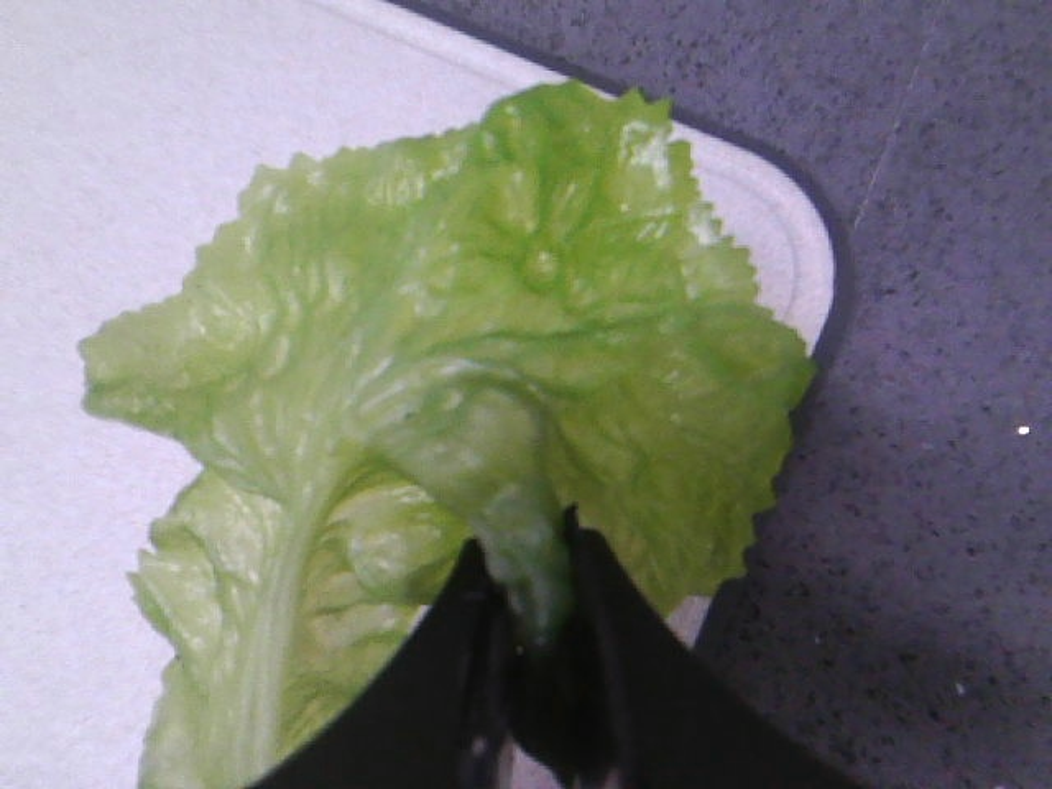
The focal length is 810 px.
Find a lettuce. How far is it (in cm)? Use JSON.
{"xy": [454, 336], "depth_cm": 13.0}
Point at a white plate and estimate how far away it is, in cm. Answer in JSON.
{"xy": [143, 107], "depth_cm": 24.0}
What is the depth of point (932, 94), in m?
0.25
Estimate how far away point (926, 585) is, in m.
0.21
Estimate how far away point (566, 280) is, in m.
0.14
